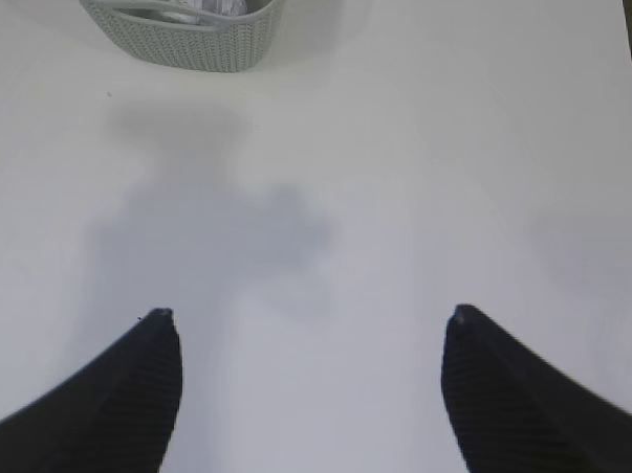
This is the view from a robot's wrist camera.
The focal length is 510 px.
Which is nearer to the camera, would you say: the basket seen at (x=193, y=41) or the surface at (x=479, y=59)? Answer: the basket seen at (x=193, y=41)
In three-dimensional space, how far apart are the basket seen at (x=193, y=41) and the surface at (x=478, y=417)? Answer: 33.5 cm
Let me know the depth of the surface at (x=594, y=295). Answer: 40.6 cm
Guess how far the surface at (x=412, y=306) is from the lens. Answer: 39.0 cm
